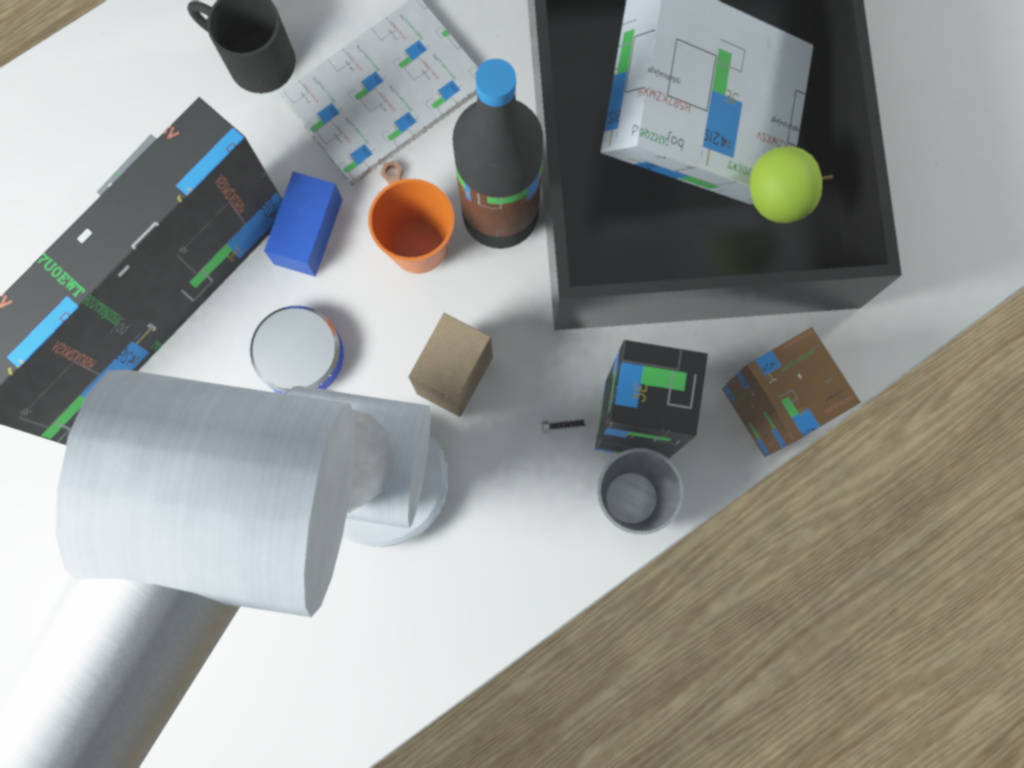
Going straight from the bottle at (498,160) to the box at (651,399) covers 0.228 meters.
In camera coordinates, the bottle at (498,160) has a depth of 0.914 meters.
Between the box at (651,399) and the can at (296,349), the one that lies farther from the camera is the can.
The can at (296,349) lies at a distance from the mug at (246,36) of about 0.340 meters.
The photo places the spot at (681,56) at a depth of 1.000 meters.
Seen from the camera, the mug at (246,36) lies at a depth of 1.154 meters.
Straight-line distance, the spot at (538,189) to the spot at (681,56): 0.171 meters.
